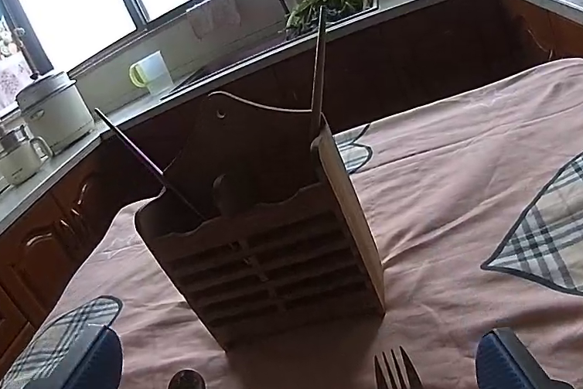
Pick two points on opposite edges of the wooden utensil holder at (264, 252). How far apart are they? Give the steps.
Actual span ≈ 19.2 cm
Edge pixels: (221, 90), (279, 332)
Apparent span = √((279 − 221)² + (332 − 90)²) = 249 px
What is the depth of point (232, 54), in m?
1.927
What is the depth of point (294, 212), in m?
0.312
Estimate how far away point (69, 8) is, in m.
2.202
